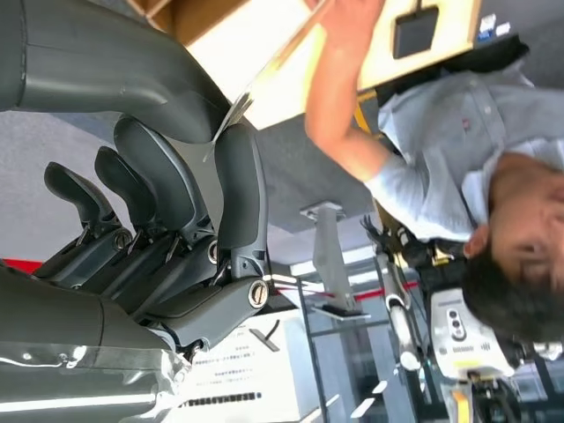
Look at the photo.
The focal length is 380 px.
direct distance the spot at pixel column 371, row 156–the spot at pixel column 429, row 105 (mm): 242
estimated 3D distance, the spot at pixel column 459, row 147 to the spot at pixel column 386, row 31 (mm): 312
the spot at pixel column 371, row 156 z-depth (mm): 716
